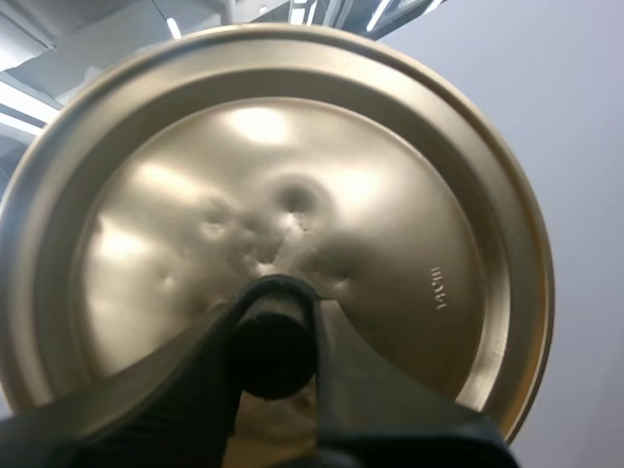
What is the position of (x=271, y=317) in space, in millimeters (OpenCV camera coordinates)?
(-11, 22, 109)

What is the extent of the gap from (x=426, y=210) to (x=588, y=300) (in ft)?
1.393

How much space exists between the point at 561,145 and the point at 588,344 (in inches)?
9.05

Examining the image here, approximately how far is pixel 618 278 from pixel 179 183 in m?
0.510

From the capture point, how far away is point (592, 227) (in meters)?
0.445

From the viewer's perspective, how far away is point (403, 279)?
14.0cm

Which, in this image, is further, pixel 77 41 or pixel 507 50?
pixel 77 41

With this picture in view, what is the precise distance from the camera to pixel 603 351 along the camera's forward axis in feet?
1.499

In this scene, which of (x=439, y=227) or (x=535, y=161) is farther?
(x=535, y=161)

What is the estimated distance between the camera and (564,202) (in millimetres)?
438

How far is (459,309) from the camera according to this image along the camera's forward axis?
0.455ft

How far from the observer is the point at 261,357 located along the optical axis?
0.109 meters

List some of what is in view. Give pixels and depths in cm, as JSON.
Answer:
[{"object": "lid", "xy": [406, 224], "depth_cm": 13.9}]

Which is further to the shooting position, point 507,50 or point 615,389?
point 615,389

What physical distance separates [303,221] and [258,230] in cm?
1.6

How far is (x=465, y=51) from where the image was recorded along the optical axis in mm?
410

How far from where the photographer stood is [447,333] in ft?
0.456

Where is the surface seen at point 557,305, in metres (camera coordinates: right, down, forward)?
(0.275, 0.081, 0.447)
